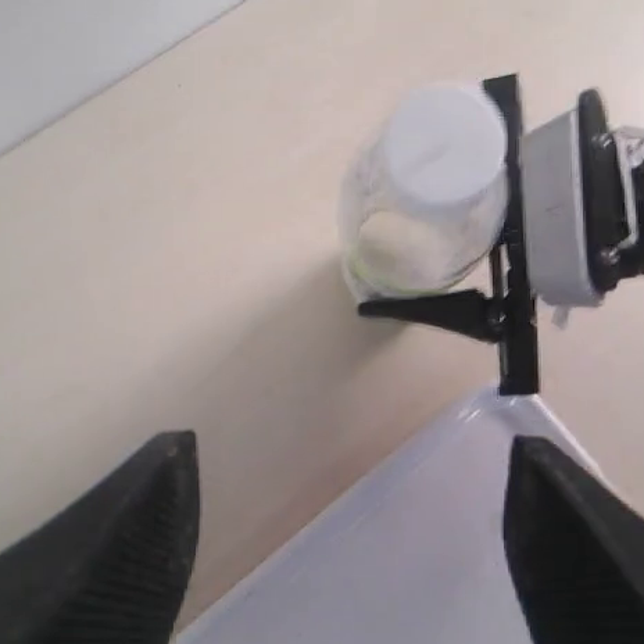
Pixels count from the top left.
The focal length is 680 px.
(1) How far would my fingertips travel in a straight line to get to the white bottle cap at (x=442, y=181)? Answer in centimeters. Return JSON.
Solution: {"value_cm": 10.6}
